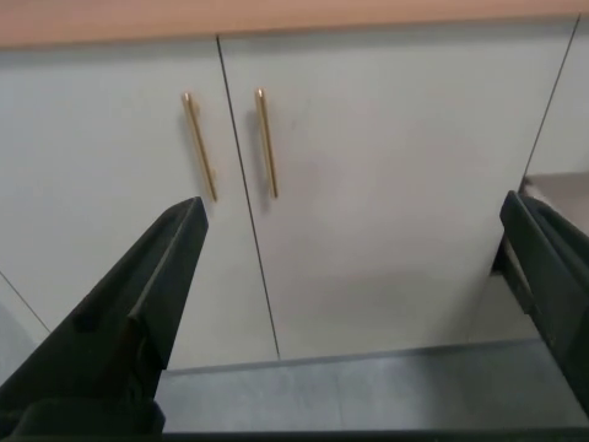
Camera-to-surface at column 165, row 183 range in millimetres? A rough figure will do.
502

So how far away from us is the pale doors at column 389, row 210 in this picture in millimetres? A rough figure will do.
559

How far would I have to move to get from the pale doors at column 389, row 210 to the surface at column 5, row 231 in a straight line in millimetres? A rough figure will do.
505

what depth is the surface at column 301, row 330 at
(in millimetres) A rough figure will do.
731

